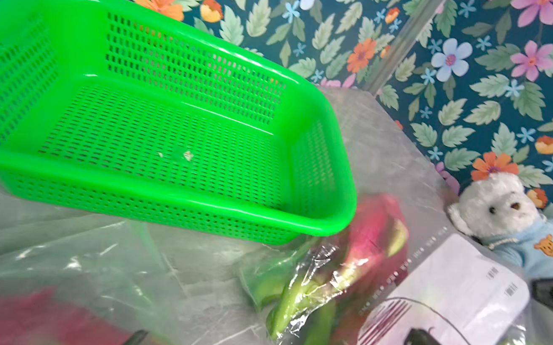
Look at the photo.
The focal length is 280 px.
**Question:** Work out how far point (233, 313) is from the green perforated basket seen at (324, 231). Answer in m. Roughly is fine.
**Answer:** 0.12 meters.

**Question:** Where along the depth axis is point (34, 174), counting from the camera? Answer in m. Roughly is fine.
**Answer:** 0.21 meters.

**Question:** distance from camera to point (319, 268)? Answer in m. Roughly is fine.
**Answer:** 0.29 meters.

